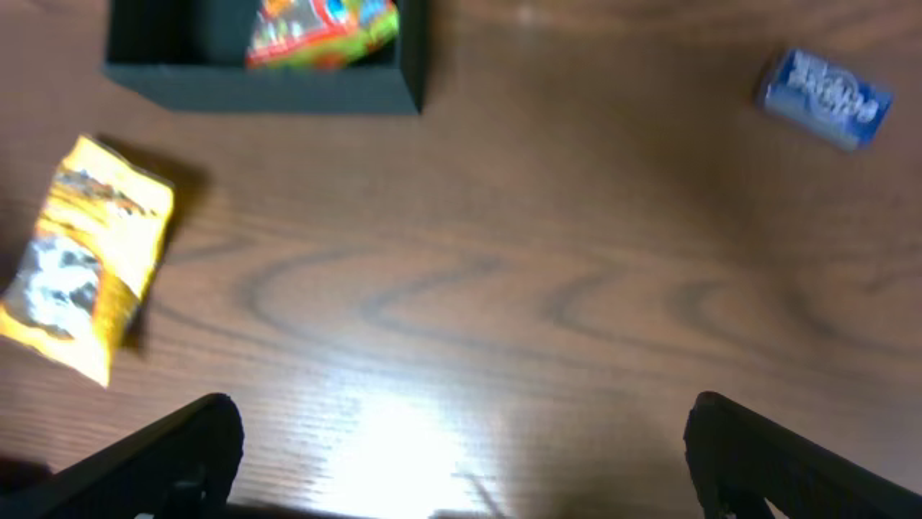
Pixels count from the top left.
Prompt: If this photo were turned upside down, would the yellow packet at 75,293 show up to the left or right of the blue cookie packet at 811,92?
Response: Right

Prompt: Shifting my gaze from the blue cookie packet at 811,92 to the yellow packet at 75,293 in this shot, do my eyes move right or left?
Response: Left

